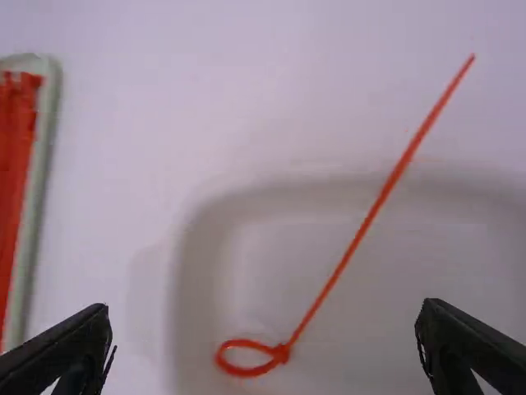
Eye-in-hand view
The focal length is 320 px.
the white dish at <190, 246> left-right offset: Left: 1.7 inches
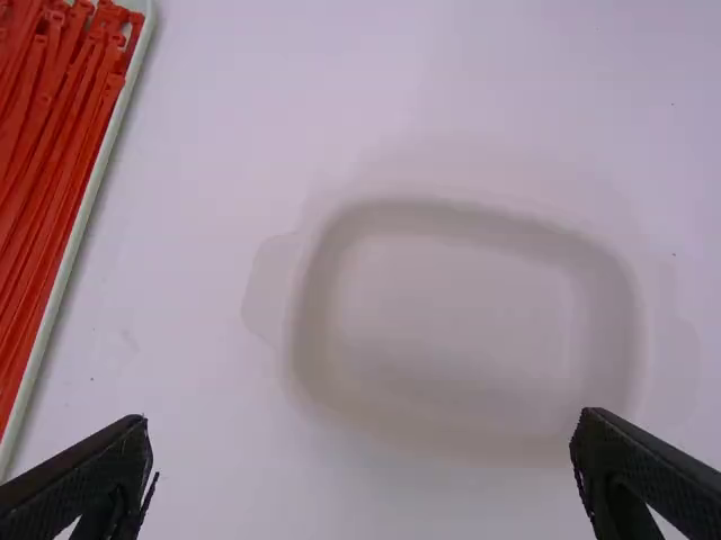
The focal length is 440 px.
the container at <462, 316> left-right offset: Right: 2.4 inches
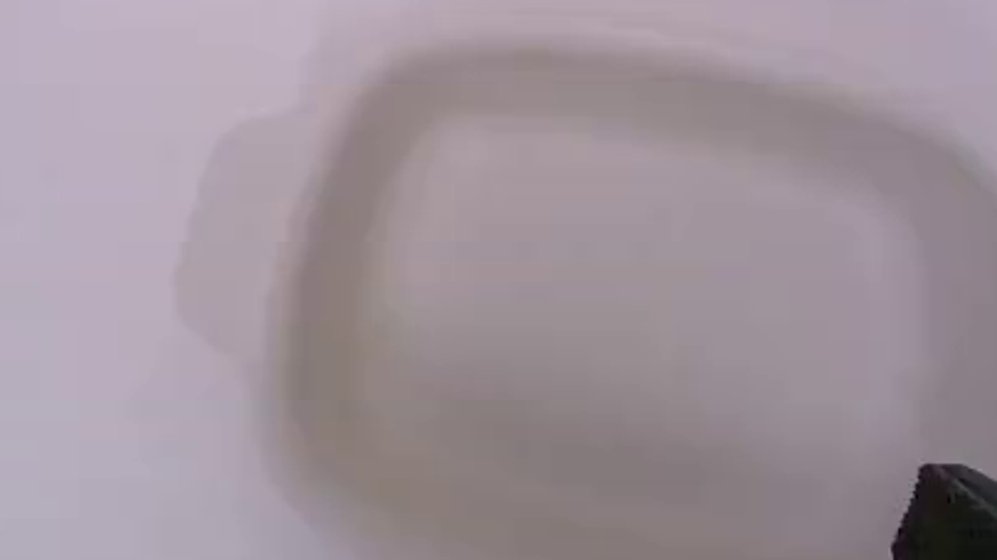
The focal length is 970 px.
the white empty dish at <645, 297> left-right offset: Right: 2.2 inches
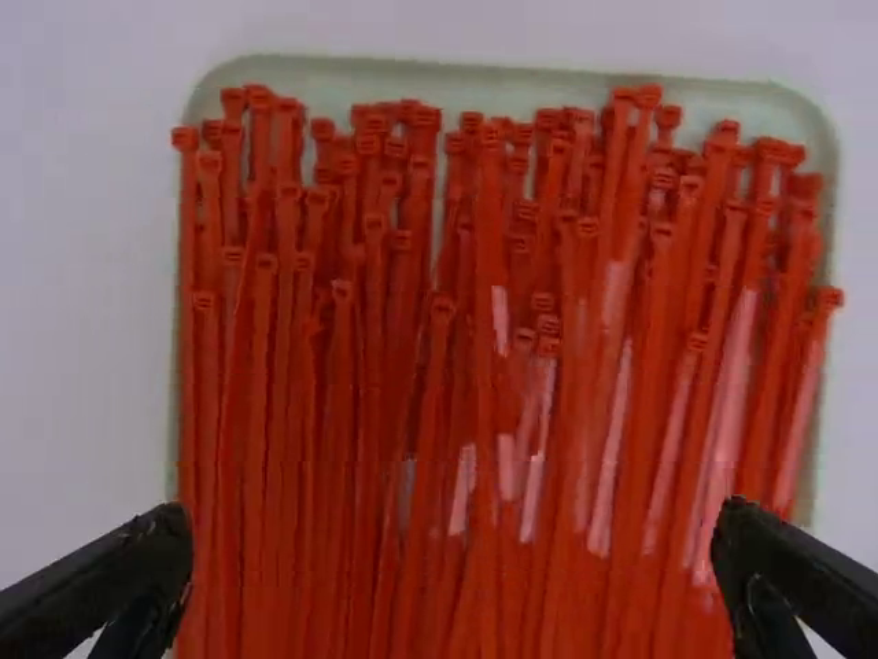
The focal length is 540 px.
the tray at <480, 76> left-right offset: Right: 0.5 inches
